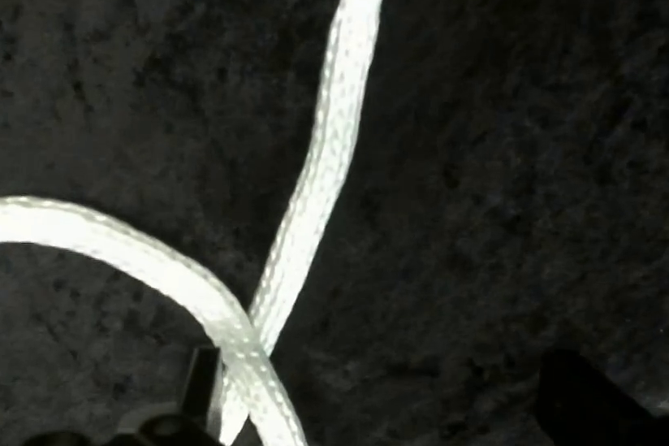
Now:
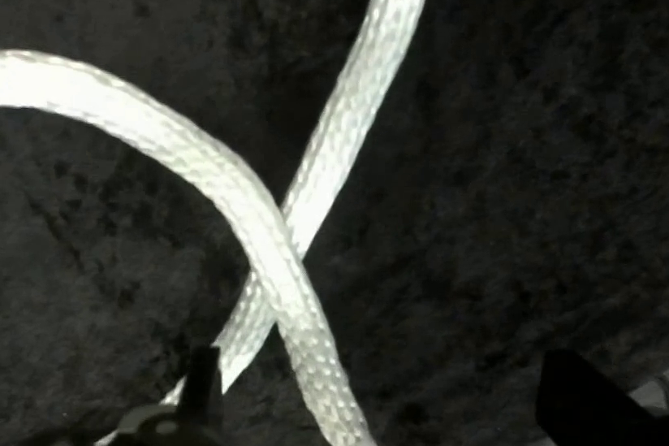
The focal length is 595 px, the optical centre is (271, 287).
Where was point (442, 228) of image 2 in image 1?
[396, 317]
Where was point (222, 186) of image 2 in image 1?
[194, 297]
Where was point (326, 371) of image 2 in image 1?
out of view
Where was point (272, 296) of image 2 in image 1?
[242, 390]
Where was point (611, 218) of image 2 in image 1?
[547, 300]
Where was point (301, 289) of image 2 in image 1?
[268, 382]
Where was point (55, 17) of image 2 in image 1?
[48, 164]
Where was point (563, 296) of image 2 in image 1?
[513, 369]
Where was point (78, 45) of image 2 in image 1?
[68, 186]
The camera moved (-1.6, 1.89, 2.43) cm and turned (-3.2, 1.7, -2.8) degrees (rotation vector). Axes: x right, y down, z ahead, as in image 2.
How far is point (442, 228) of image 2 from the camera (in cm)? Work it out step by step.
Same point in image 1: (396, 317)
Lens distortion: small
Without the rotation = (396, 317) rotated by (3.2, -1.7, 2.8) degrees = (377, 289)
Parallax in x = 377 - 442 = -65 px
Pixels from centre = 377 - 271 = 106 px
Depth = (focal length × move right - pixels from centre × move ahead) / parallax = (595 × (-1.6) - 106 × 2.43) / (-65) = (-952 - 257.58) / (-65) = -1209.58 / (-65) = 18.6 cm
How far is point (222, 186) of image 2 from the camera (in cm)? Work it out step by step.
Same point in image 1: (194, 297)
Lens distortion: small
Without the rotation = (194, 297) rotated by (3.2, -1.7, 2.8) degrees = (176, 260)
Parallax in y = 260 - 186 = 74 px
Pixels from centre = 260 - 287 = -27 px
Depth = (focal length × move down - pixels from centre × move ahead) / parallax = (595 × 1.89 - (-27) × 2.43) / 74 = (1124.55 - (-65.61)) / 74 = 1190.16 / 74 = 16.1 cm
